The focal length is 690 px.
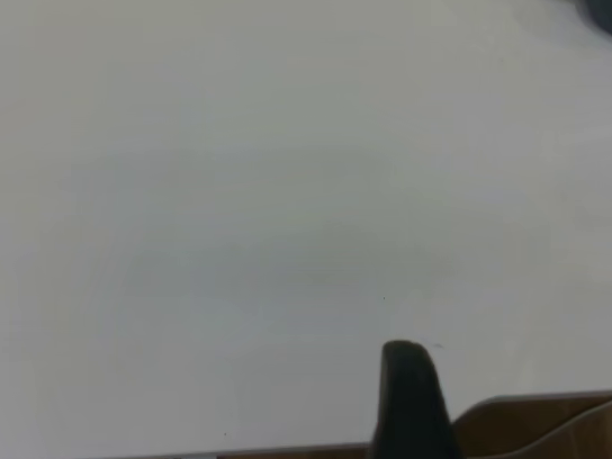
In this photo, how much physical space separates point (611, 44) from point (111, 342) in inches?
18.19

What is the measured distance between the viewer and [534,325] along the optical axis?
0.484 meters

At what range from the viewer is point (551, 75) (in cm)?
56.7

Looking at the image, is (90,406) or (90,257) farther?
(90,257)

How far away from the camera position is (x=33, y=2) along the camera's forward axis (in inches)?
24.38

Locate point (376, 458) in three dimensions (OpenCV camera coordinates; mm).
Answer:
(9, 30, 92)

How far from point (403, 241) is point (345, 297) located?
0.061m

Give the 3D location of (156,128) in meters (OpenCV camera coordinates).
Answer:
(-0.121, -0.082, 0.561)

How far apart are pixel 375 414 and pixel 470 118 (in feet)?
1.587

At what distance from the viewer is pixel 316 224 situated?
52.1cm

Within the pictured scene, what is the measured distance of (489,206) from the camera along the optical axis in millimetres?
522

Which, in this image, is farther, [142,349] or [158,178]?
[158,178]

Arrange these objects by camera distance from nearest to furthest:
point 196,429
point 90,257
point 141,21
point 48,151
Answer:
point 196,429
point 90,257
point 48,151
point 141,21

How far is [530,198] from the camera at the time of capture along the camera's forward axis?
52.3cm

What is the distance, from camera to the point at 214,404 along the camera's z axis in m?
0.470

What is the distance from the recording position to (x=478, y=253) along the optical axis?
50.7 cm

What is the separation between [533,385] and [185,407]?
236 mm

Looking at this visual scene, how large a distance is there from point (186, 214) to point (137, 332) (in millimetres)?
97

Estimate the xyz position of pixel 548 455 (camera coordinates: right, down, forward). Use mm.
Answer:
(423, 394, 1220)

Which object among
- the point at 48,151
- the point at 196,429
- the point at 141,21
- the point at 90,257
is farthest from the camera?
the point at 141,21

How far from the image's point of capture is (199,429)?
1.523 feet

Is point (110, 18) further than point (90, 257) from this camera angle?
Yes

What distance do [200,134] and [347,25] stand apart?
161mm
